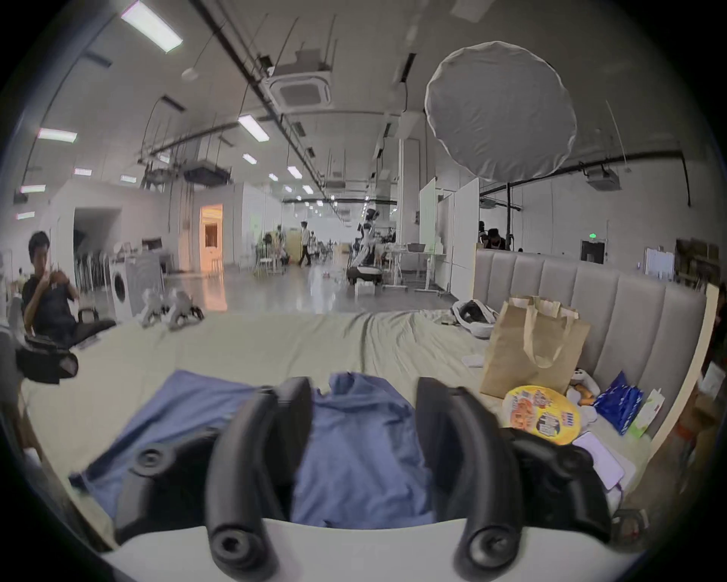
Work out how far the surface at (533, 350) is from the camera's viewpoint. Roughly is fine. 304 mm
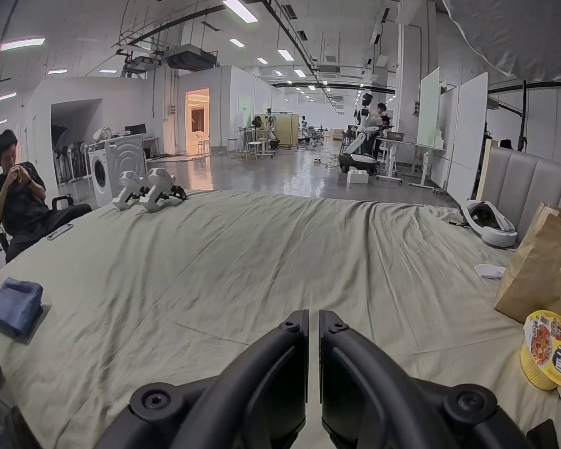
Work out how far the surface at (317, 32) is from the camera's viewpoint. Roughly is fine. 5257 mm
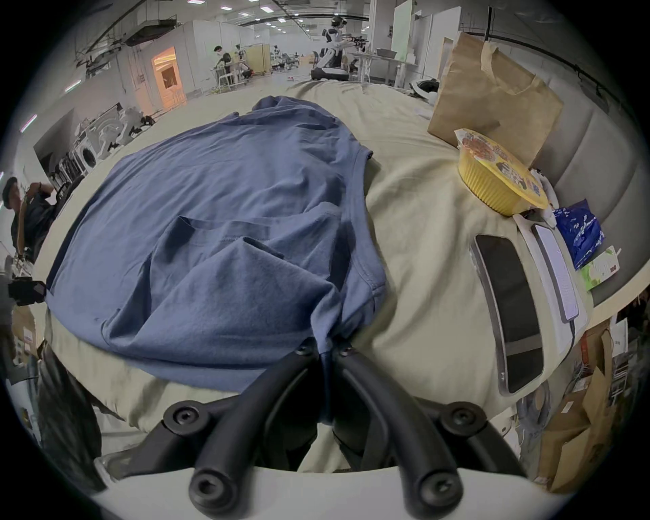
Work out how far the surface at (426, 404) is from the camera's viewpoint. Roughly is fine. 53 mm
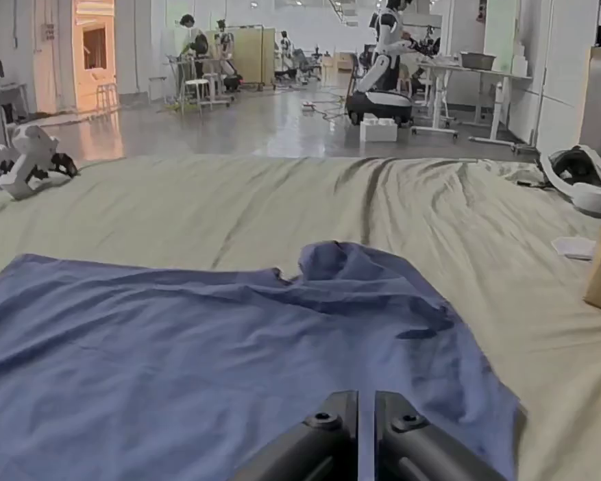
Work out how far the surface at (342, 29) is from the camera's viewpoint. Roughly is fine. 6313 mm
